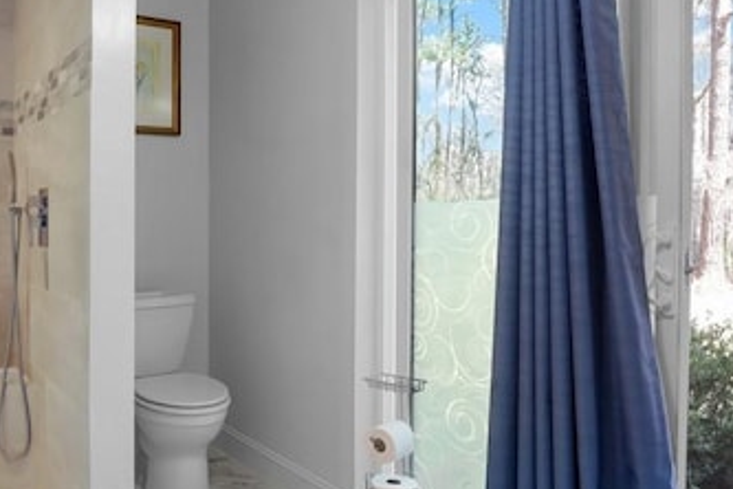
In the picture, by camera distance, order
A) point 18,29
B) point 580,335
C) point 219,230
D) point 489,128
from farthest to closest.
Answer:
1. point 219,230
2. point 18,29
3. point 489,128
4. point 580,335

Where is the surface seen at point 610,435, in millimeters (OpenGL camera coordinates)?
(521, -418, -1659)

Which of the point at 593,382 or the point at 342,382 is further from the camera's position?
the point at 342,382

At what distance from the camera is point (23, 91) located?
8.17ft

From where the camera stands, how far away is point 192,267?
10.8 ft

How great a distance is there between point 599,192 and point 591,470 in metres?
0.60

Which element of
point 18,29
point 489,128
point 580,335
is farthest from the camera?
point 18,29

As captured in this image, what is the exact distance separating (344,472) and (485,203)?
1086mm

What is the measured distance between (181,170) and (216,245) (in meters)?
0.40

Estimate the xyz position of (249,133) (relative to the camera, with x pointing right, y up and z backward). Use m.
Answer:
(-0.52, 0.49, -2.99)

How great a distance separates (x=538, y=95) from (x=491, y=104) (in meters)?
0.47

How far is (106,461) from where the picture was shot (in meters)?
1.84

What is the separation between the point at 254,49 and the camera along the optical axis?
296cm

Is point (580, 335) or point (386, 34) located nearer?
point (580, 335)

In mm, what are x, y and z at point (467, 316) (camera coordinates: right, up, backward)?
(294, -217, -2217)

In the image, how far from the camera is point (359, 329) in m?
2.46

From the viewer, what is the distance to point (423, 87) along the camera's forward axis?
93.9 inches

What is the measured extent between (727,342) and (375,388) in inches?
43.3

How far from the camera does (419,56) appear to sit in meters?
2.39

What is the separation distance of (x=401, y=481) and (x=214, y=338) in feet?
4.77

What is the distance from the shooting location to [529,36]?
1.73 metres

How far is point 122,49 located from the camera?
1.82 meters

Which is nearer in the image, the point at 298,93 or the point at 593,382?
the point at 593,382
